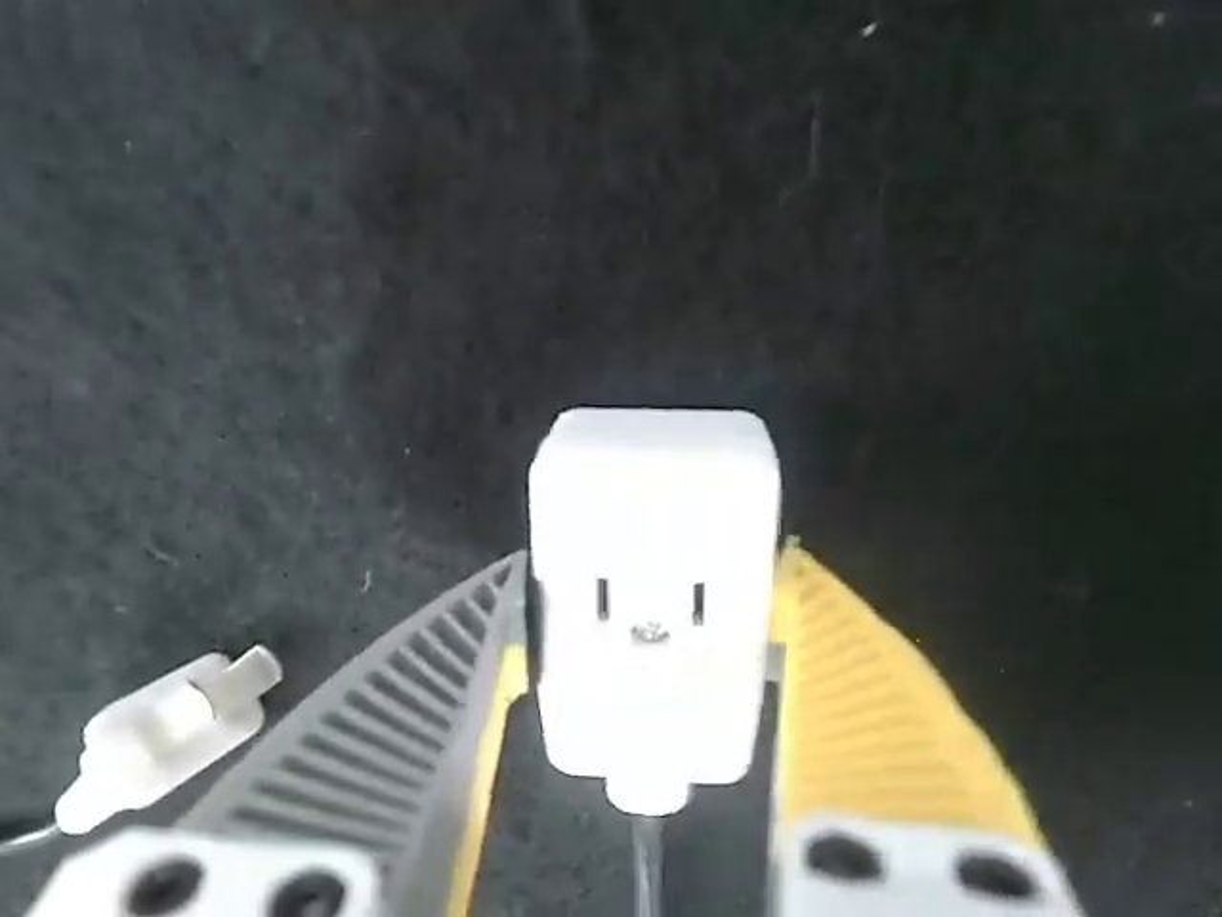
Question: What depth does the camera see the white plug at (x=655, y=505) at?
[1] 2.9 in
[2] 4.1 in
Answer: 2

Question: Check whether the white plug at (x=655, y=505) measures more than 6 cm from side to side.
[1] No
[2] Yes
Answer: 1

